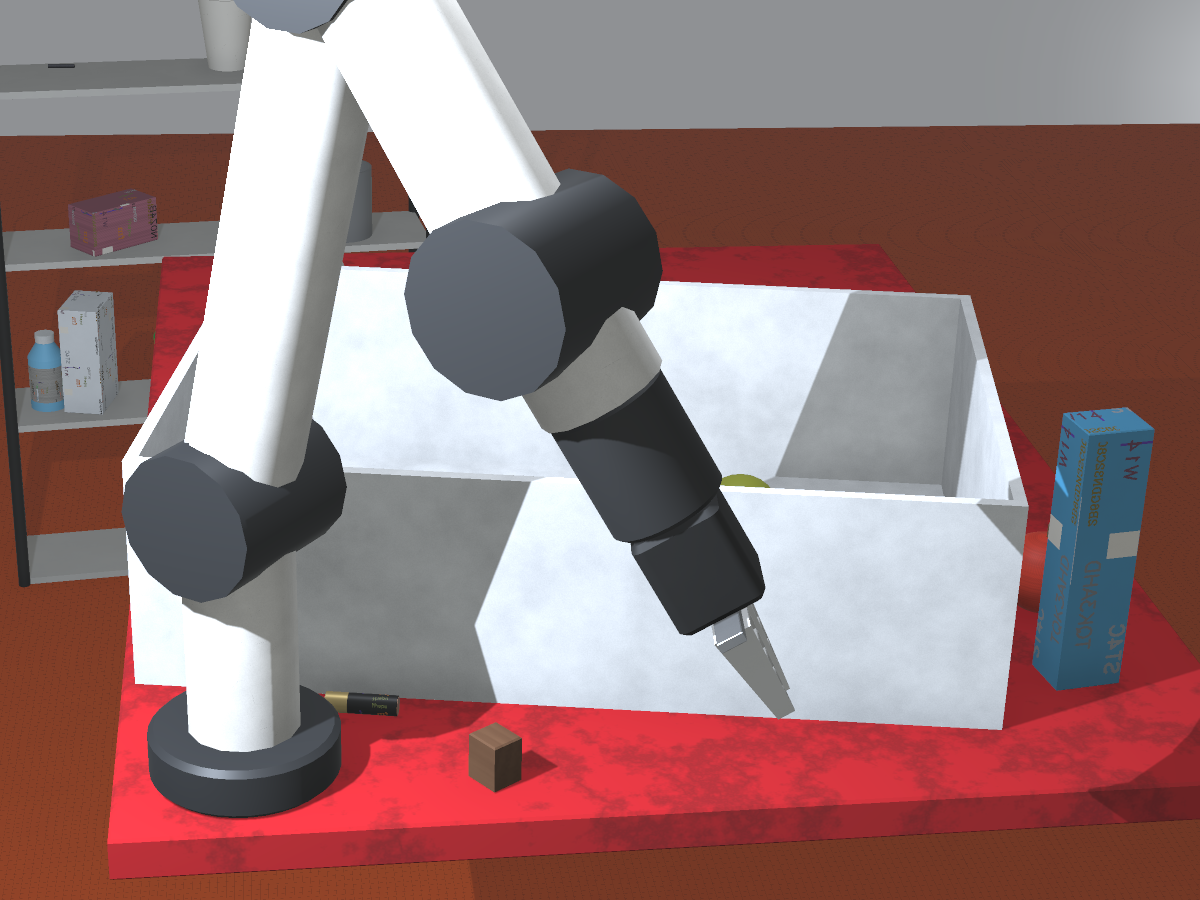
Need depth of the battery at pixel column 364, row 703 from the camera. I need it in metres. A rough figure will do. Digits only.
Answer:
1.6
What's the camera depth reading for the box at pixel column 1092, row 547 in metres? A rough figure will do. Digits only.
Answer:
1.6
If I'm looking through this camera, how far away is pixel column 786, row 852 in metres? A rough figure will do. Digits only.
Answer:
3.1
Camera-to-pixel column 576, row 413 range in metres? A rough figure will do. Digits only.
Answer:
1.2
